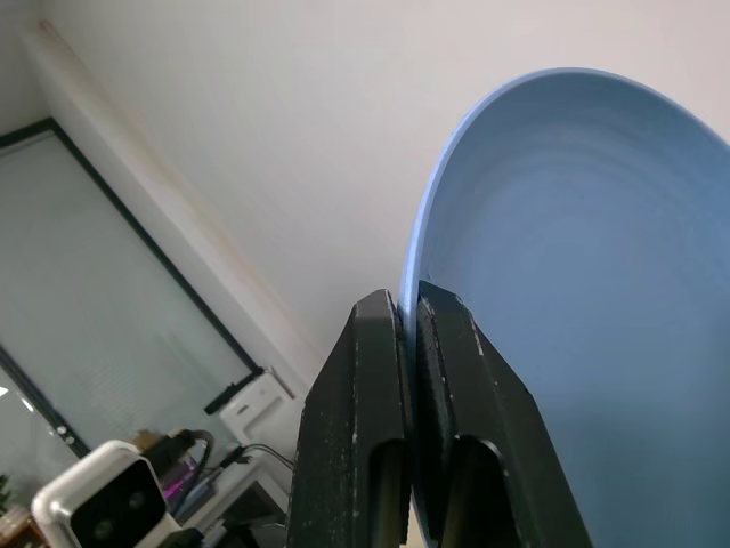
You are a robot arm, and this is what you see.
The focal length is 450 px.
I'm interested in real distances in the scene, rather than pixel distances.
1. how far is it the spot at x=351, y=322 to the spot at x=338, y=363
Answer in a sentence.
The Euclidean distance from the spot at x=351, y=322 to the spot at x=338, y=363 measures 0.9 cm.
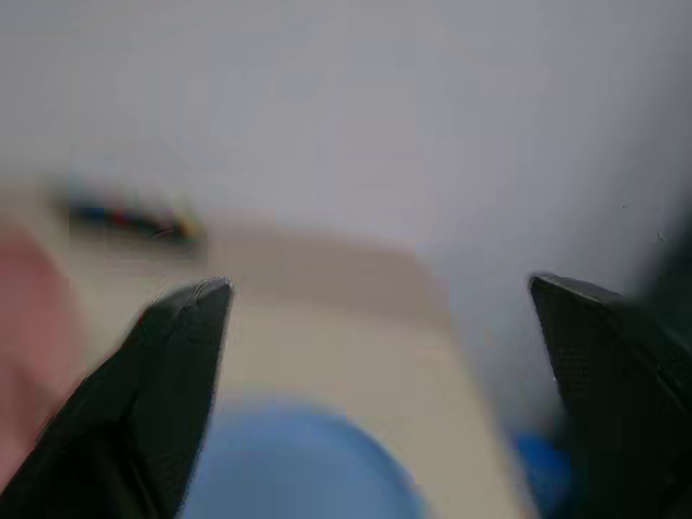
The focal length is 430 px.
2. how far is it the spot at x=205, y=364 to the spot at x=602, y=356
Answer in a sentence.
The Euclidean distance from the spot at x=205, y=364 to the spot at x=602, y=356 measures 7.3 cm.
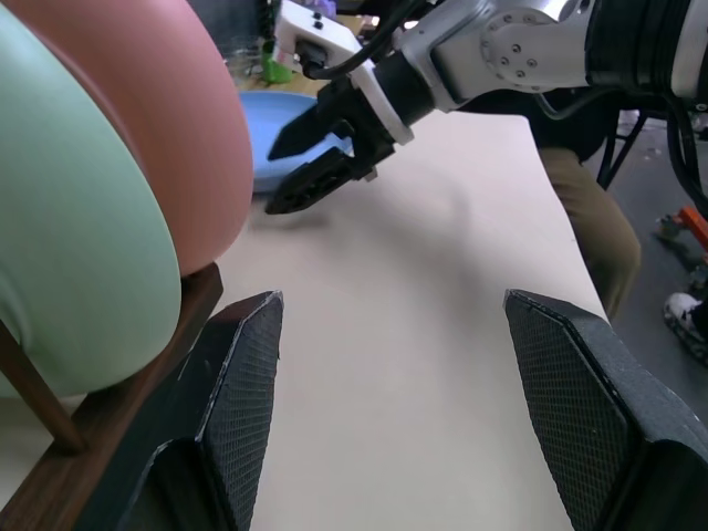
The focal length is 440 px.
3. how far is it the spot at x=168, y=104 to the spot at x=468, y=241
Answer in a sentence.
The Euclidean distance from the spot at x=168, y=104 to the spot at x=468, y=241 measures 23.7 cm.
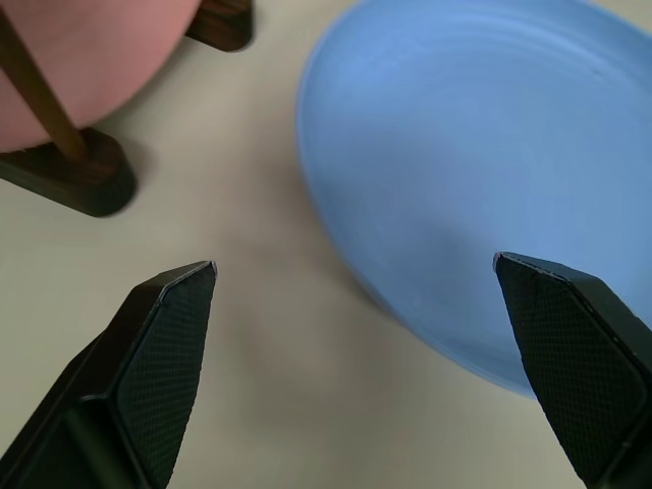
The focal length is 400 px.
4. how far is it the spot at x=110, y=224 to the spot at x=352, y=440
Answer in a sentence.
The Euclidean distance from the spot at x=110, y=224 to the spot at x=352, y=440 measures 11.2 cm.
